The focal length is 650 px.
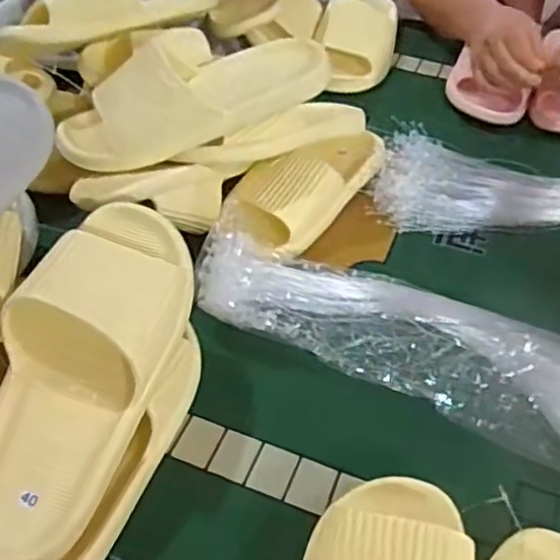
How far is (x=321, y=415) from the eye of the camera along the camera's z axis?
519 millimetres

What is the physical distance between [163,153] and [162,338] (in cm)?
21.2

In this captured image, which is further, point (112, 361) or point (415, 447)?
point (415, 447)

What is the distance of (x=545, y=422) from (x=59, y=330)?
1.217ft

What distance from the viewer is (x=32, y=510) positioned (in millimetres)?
400

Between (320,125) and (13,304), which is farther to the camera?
(320,125)

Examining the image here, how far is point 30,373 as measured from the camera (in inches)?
17.01

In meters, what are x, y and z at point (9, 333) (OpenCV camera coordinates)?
(-0.178, 0.035, 0.425)

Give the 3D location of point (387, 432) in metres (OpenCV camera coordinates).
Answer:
(0.086, 0.122, 0.515)

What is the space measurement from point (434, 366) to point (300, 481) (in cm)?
14.7

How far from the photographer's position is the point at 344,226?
2.252 ft

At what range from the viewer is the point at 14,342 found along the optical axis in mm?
428

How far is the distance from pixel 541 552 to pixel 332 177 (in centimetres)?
38.9

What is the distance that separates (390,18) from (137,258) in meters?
0.686

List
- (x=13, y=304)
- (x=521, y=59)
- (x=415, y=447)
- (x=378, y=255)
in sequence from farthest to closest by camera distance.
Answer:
(x=521, y=59) → (x=378, y=255) → (x=415, y=447) → (x=13, y=304)

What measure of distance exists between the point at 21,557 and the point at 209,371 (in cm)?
19.9

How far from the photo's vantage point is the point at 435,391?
518 millimetres

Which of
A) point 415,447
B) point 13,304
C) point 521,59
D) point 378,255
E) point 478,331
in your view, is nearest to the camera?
point 13,304

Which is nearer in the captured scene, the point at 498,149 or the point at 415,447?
the point at 415,447

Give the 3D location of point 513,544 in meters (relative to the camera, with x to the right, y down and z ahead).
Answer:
(0.159, 0.179, 0.436)

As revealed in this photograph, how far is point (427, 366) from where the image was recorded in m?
0.535

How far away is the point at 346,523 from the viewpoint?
1.369 ft

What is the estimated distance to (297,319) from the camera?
21.71 inches
